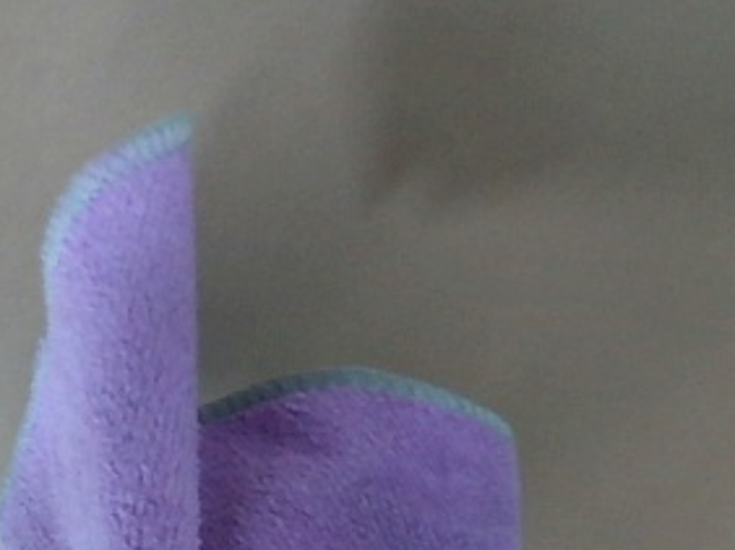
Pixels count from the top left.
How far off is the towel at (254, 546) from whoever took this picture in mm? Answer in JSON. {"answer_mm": 182}
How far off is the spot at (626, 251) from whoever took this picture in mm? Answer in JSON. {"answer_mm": 361}
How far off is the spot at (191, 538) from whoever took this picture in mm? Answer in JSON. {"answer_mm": 162}
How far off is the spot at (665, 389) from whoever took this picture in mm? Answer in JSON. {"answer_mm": 385}
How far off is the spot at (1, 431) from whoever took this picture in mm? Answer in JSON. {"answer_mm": 406}
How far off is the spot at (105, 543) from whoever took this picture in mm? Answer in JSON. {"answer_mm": 156}
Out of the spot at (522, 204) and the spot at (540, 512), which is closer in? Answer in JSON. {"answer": "spot at (522, 204)"}
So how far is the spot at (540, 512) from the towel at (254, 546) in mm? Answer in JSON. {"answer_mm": 249}
